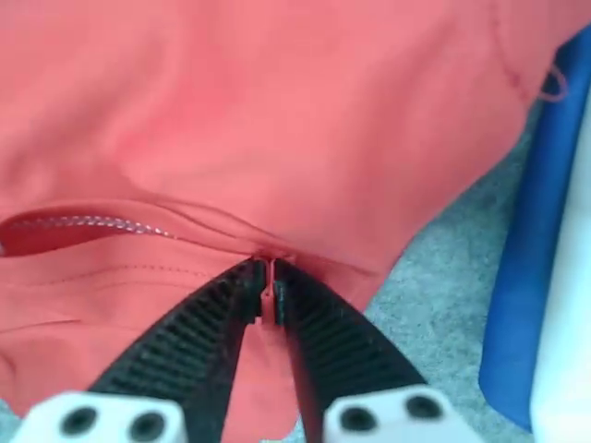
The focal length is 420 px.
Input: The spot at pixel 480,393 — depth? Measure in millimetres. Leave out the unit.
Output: 164
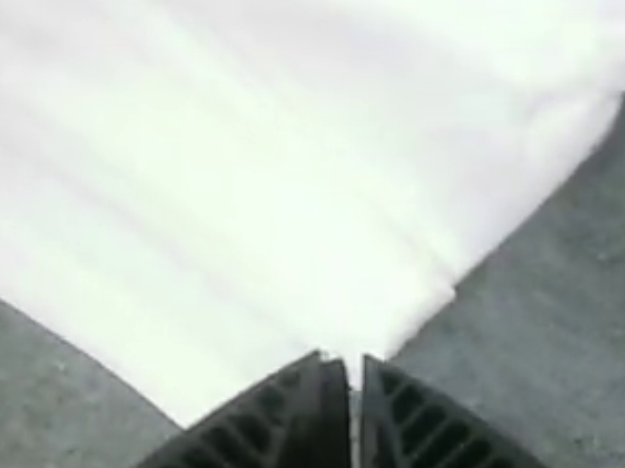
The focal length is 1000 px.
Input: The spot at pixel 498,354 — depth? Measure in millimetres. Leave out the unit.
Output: 182
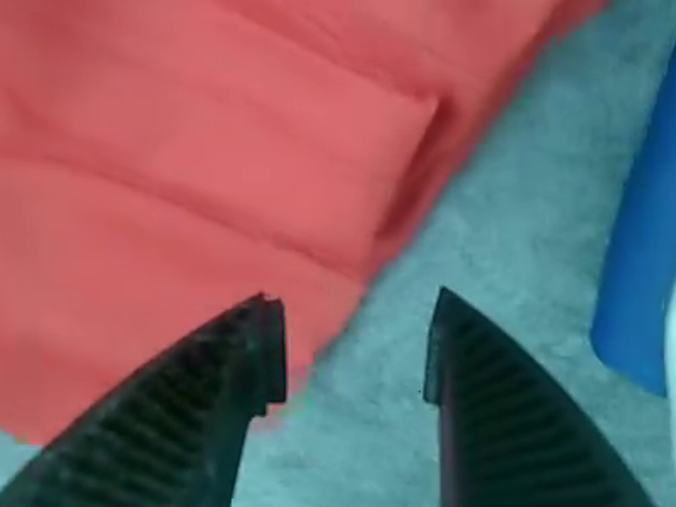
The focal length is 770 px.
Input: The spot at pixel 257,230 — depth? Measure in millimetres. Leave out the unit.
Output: 177
